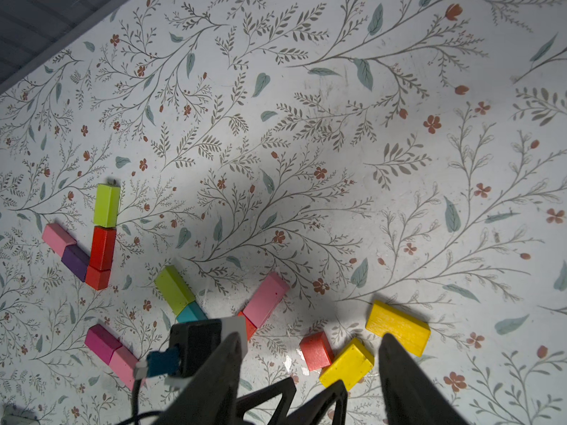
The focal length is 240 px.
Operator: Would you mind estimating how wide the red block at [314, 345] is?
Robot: 33 mm.
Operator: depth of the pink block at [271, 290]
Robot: 291 mm.
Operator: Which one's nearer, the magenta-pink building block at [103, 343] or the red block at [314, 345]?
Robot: The red block.
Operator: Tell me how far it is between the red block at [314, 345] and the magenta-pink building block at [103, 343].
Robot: 346 mm.
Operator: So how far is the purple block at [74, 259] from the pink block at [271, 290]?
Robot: 353 mm.
